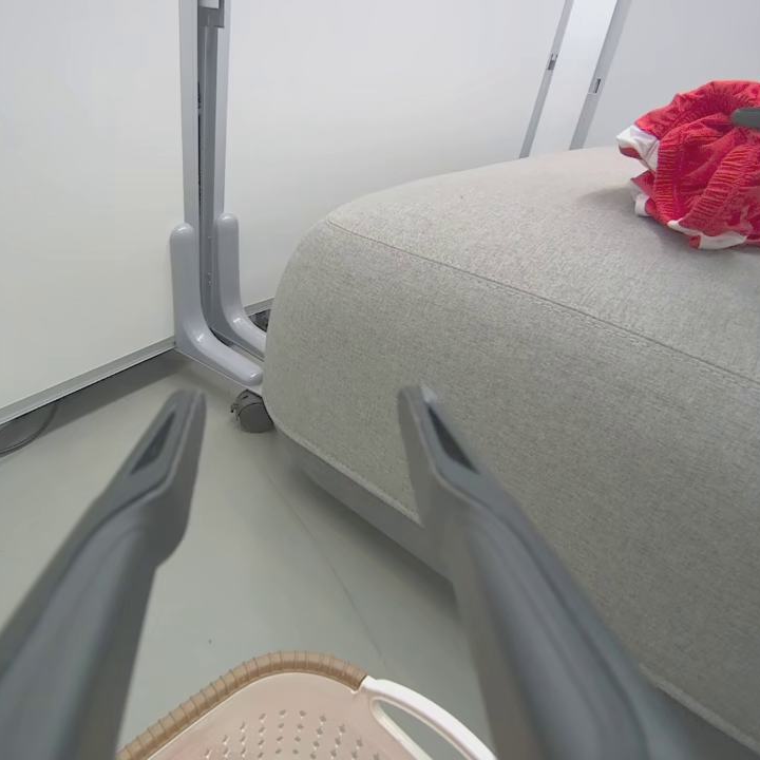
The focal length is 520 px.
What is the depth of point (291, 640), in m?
0.479
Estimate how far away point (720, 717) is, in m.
0.322
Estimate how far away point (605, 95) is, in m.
1.257
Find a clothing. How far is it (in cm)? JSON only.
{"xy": [723, 175], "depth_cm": 32.7}
